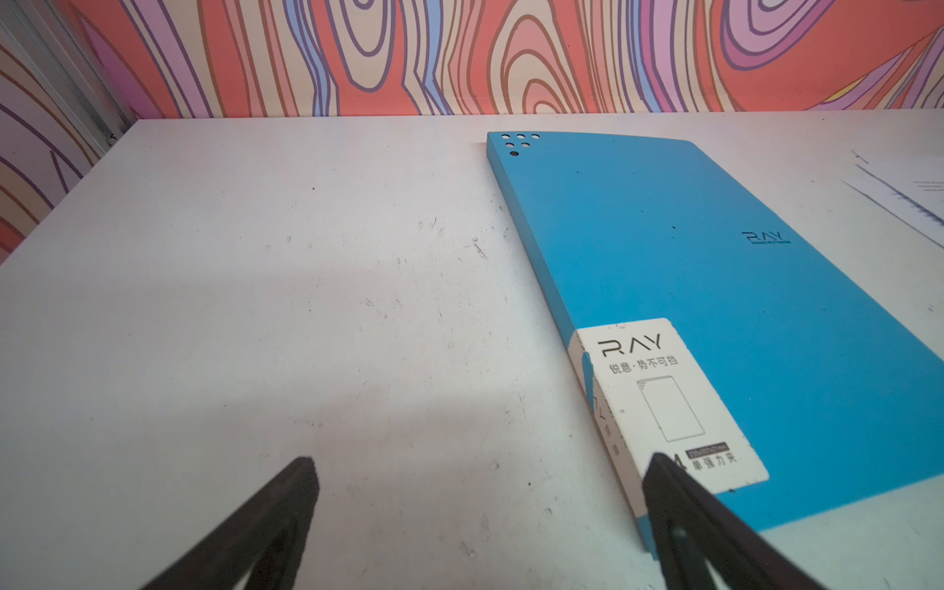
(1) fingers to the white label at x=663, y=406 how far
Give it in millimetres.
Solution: 109 millimetres
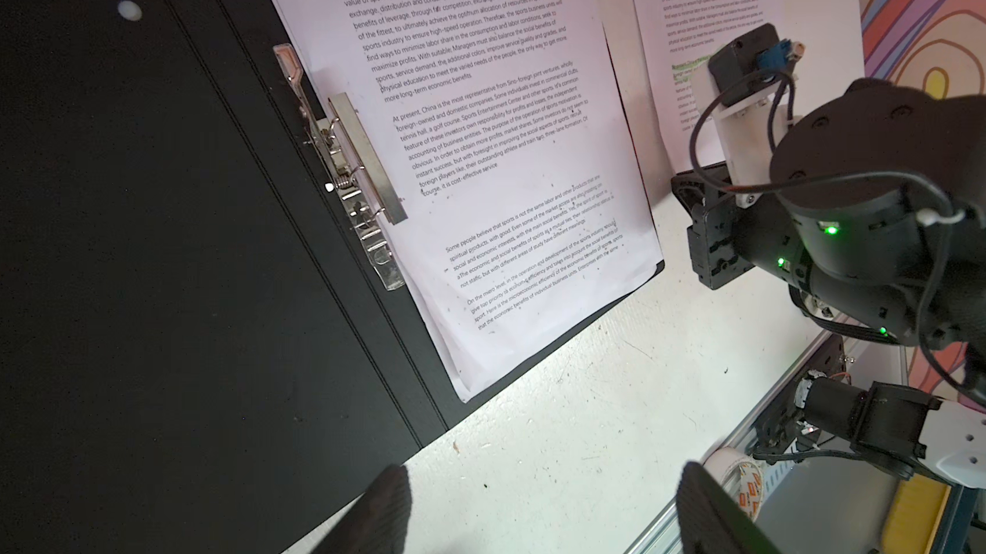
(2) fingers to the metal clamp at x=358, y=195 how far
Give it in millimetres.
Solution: 200 millimetres
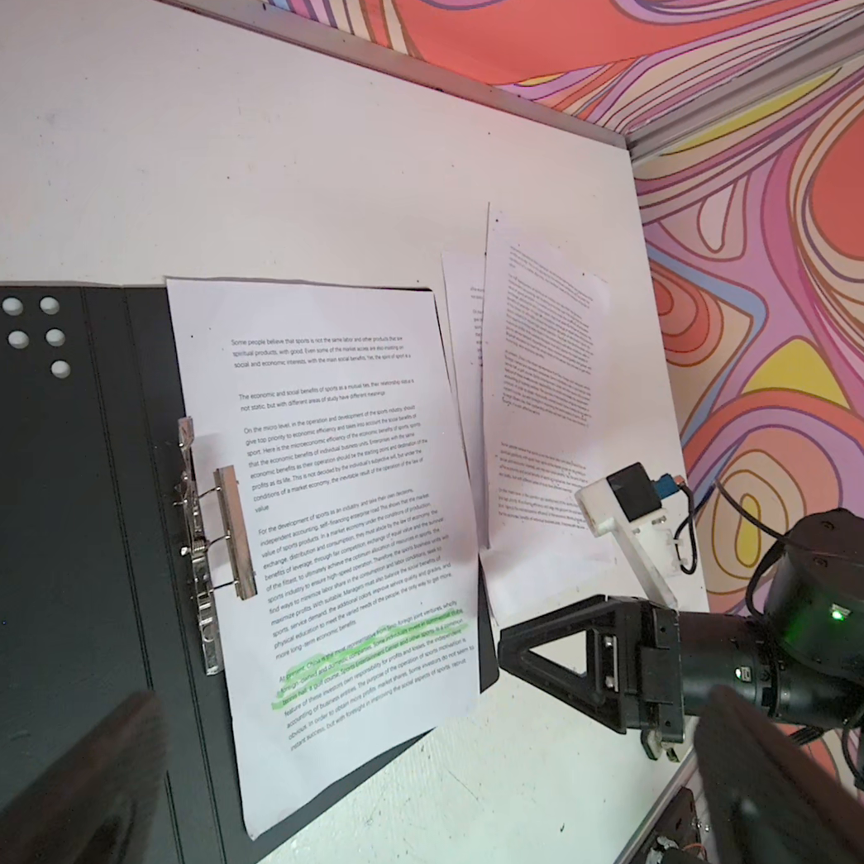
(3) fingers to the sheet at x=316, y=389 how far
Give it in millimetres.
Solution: 294 millimetres
